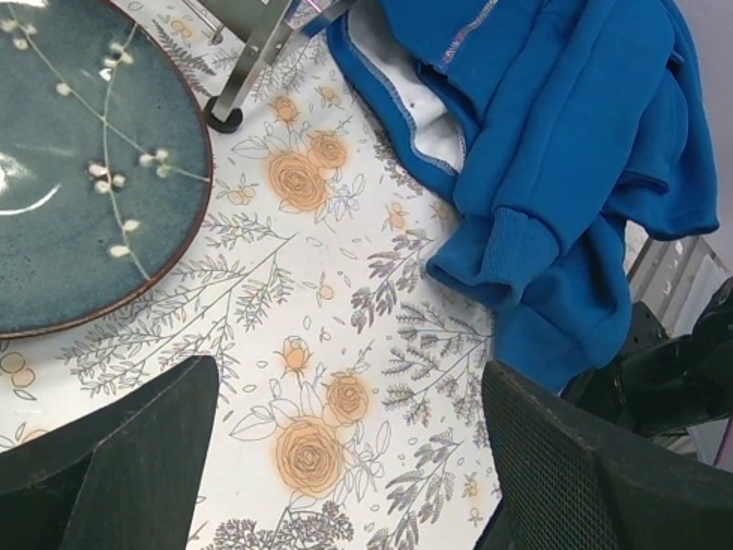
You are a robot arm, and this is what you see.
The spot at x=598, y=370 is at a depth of 18 inches.
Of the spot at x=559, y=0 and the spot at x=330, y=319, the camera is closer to the spot at x=330, y=319.
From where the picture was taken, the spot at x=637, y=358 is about 18 inches away.
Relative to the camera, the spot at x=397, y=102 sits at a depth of 17 inches.
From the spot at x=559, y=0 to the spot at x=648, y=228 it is 8 inches.
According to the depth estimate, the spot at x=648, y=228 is 18 inches from the camera.
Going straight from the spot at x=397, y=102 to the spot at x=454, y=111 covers 2 inches.
